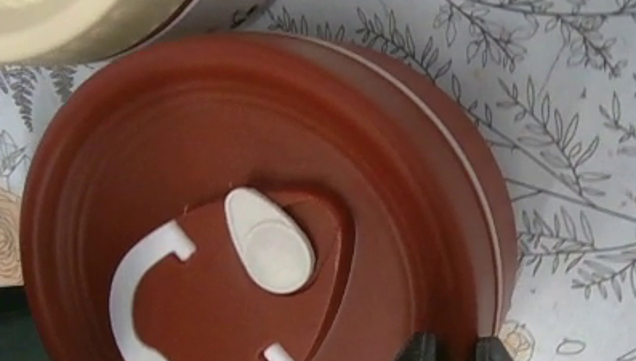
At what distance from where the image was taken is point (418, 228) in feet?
0.46

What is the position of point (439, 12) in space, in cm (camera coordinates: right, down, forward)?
(3.4, -4.5, 19.2)

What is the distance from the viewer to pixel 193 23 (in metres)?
0.18

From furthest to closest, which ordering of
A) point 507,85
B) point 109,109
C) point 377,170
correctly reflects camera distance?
1. point 507,85
2. point 109,109
3. point 377,170

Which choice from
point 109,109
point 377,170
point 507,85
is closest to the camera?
point 377,170

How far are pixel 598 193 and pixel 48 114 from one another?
180 mm

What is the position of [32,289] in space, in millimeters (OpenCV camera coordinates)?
(-68, 27, 182)

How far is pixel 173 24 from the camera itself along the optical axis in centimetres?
18.0

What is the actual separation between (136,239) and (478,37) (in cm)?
10.1

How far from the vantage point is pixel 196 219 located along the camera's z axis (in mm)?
159

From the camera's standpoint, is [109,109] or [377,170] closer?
[377,170]

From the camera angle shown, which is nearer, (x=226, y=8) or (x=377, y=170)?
(x=377, y=170)

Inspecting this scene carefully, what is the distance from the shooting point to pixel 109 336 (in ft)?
0.58

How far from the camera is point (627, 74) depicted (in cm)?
17.3

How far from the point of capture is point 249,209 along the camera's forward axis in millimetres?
151

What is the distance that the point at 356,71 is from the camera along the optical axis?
152 millimetres

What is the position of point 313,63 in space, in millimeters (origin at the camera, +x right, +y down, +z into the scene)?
(0, -23, 144)

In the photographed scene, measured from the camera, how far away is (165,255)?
0.17 m

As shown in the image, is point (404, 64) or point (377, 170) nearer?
point (377, 170)

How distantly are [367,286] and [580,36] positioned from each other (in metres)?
0.09

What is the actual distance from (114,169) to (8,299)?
6.4cm

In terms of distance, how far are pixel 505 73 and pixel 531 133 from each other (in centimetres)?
1.8

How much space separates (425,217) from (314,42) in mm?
51
